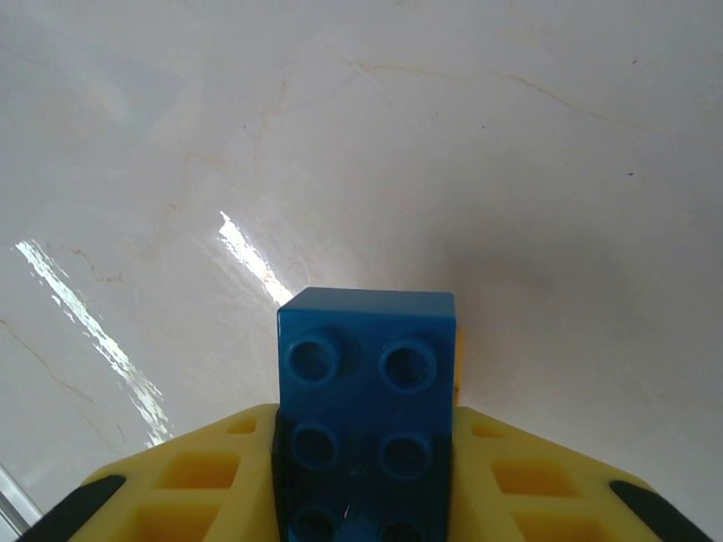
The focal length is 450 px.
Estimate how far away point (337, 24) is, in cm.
12.4
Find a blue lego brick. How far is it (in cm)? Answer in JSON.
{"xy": [363, 439], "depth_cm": 7.7}
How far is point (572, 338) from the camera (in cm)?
12.4
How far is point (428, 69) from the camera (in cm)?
12.0
